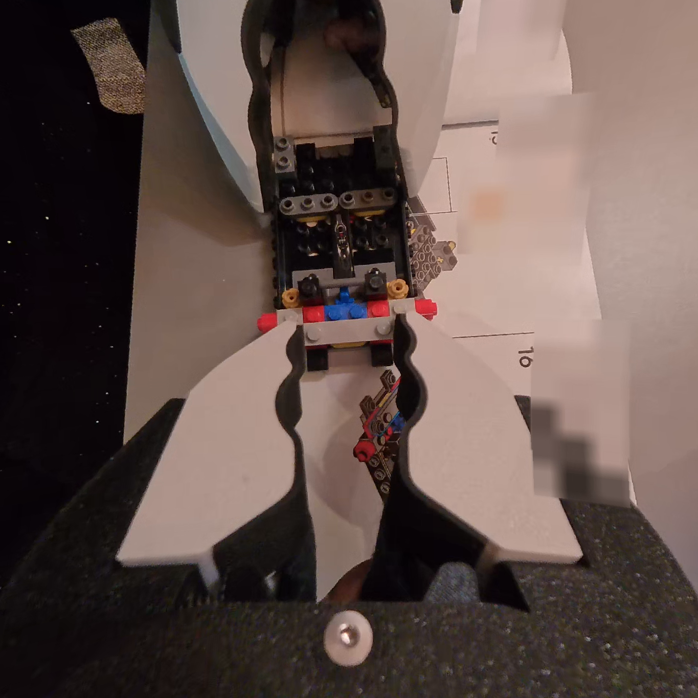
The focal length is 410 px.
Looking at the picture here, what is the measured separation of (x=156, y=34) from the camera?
20.6 cm

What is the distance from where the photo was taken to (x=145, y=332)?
0.569ft

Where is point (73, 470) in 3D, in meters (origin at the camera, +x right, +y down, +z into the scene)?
(-0.137, 0.060, 0.205)

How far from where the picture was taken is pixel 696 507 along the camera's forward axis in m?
0.142

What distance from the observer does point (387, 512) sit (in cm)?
14.6

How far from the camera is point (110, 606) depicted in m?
0.056

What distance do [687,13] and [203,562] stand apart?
11.04 inches

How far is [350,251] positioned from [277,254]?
2.9 centimetres

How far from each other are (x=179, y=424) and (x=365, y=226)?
0.114m

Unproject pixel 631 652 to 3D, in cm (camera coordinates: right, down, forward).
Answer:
(3.5, 3.8, 5.1)

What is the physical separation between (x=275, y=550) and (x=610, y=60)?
23.6 centimetres

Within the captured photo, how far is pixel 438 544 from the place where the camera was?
6.8cm

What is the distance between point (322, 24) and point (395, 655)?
235 millimetres

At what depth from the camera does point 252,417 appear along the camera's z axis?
8.8cm

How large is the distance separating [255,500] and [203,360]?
0.110 m

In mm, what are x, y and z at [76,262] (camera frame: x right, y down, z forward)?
(-128, -40, 195)

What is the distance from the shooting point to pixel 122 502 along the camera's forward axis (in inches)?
2.78

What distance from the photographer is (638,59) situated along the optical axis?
0.182m
